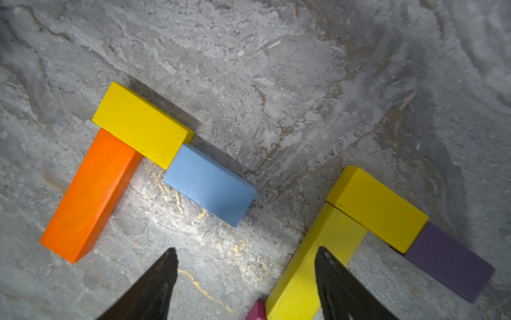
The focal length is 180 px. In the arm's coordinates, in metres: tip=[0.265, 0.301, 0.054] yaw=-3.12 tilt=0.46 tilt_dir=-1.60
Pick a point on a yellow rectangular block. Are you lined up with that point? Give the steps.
Yellow rectangular block: pixel (359, 195)
Where the gripper would land: (247, 225)
Error right in the picture ≈ 0.077 m
Error up in the picture ≈ 0.027 m
Picture right, in the arm's axes = (cos(yaw), sin(yaw)) = (cos(-3.12), sin(-3.12)) = (-1.000, -0.022)
Picture up, in the arm's axes = (-sin(yaw), cos(yaw)) = (0.022, -1.000)
Move = error right × picture right + error up × picture up = 0.077 × (-1.000, -0.022) + 0.027 × (0.022, -1.000) = (-0.076, -0.029) m
New position = tip + move = (0.265, 0.301) + (-0.076, -0.029) = (0.189, 0.272) m
Distance to move = √((-0.076)² + (-0.029)²) = 0.081 m
Lined up (within 0.02 m)? 0.081 ≥ 0.02, so no
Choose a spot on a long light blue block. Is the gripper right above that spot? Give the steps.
Long light blue block: pixel (196, 175)
Where the gripper would land: (247, 225)
Error right in the picture ≈ -0.036 m
Error up in the picture ≈ 0.039 m
Picture right, in the arm's axes = (cos(yaw), sin(yaw)) = (cos(-3.12), sin(-3.12)) = (-1.000, -0.022)
Picture up, in the arm's axes = (-sin(yaw), cos(yaw)) = (0.022, -1.000)
Move = error right × picture right + error up × picture up = -0.036 × (-1.000, -0.022) + 0.039 × (0.022, -1.000) = (0.037, -0.038) m
New position = tip + move = (0.265, 0.301) + (0.037, -0.038) = (0.302, 0.263) m
Distance to move = √(0.037² + (-0.038)²) = 0.053 m
Lined up (within 0.02 m)? 0.053 ≥ 0.02, so no
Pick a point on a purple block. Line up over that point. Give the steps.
Purple block: pixel (448, 261)
Where the gripper would land: (247, 225)
Error right in the picture ≈ 0.141 m
Error up in the picture ≈ -0.016 m
Picture right, in the arm's axes = (cos(yaw), sin(yaw)) = (cos(-3.12), sin(-3.12)) = (-1.000, -0.022)
Picture up, in the arm's axes = (-sin(yaw), cos(yaw)) = (0.022, -1.000)
Move = error right × picture right + error up × picture up = 0.141 × (-1.000, -0.022) + (-0.016) × (0.022, -1.000) = (-0.141, 0.013) m
New position = tip + move = (0.265, 0.301) + (-0.141, 0.013) = (0.124, 0.314) m
Distance to move = √((-0.141)² + 0.013²) = 0.142 m
Lined up before moving (within 0.02 m)? 0.142 ≥ 0.02, so no
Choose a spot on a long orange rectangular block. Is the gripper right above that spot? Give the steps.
Long orange rectangular block: pixel (110, 162)
Where the gripper would land: (247, 225)
Error right in the picture ≈ -0.096 m
Error up in the picture ≈ 0.046 m
Picture right, in the arm's axes = (cos(yaw), sin(yaw)) = (cos(-3.12), sin(-3.12)) = (-1.000, -0.022)
Picture up, in the arm's axes = (-sin(yaw), cos(yaw)) = (0.022, -1.000)
Move = error right × picture right + error up × picture up = -0.096 × (-1.000, -0.022) + 0.046 × (0.022, -1.000) = (0.097, -0.044) m
New position = tip + move = (0.265, 0.301) + (0.097, -0.044) = (0.362, 0.257) m
Distance to move = √(0.097² + (-0.044)²) = 0.107 m
Lined up (within 0.02 m)? 0.107 ≥ 0.02, so no
